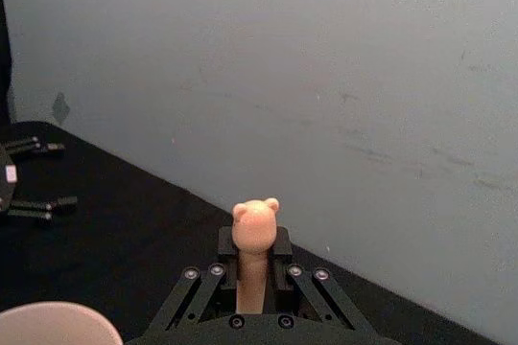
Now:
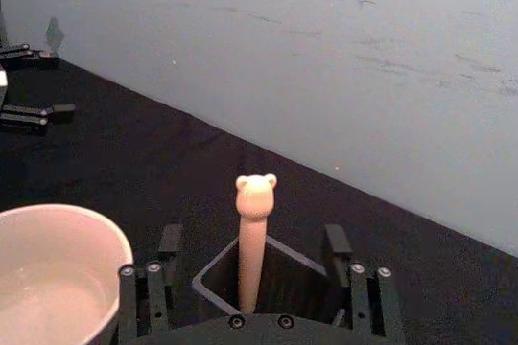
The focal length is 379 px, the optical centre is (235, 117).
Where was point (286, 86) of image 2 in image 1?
[278, 169]
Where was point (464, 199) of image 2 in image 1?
[452, 285]
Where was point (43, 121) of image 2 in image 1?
[48, 215]
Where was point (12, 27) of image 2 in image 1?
[21, 100]
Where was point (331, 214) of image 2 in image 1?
hidden
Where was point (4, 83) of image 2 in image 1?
[13, 179]
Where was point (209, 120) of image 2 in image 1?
[206, 196]
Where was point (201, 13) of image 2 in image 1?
[199, 98]
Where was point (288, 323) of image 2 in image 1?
on the gripper
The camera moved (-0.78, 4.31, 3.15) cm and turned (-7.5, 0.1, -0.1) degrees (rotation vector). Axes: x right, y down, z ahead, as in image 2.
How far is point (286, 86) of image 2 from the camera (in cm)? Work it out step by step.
Same point in image 1: (278, 169)
Lens distortion: small
Without the rotation = (278, 169) rotated by (7.5, -0.1, 0.1) degrees = (277, 119)
Parallax in y = 119 - 86 = 33 px
Pixels from centre = 119 - 117 = 2 px
Depth = (focal length · move down - pixels from centre · move ahead) / parallax = (379 · 4.31 - 2 · 3.15) / 33 = (1633.49 - 6.3) / 33 = 1627.19 / 33 = 49.3 cm
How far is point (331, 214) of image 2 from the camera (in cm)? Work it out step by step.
Same point in image 1: hidden, so can't triangulate
Estimated depth ≈ 42.1 cm
